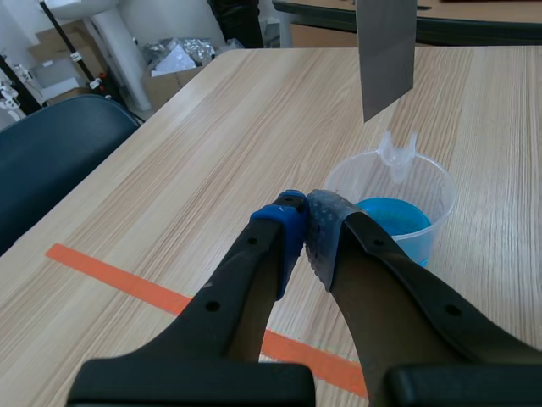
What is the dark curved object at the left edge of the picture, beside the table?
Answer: It looks like the back of a dark blue chair.
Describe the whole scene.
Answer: A black two-fingered gripper with blue material on its fingertips reaches over a light wood-grain table, next to a clear cup holding something blue. An orange strip runs across the table, and a flat grey piece hangs into view from the top. A dark chair, cardboard boxes and other clutter can be seen in the background.
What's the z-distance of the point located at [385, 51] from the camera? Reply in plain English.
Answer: In this image, the depth of the point located at [385, 51] is roughly 20.4cm.
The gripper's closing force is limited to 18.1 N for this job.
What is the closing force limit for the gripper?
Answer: 18.1 N
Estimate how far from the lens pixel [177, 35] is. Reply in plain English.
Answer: Seen from the camera, pixel [177, 35] lies at a depth of 228.6cm.
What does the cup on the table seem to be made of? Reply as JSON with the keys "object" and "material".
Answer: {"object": "cup", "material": "clear plastic"}
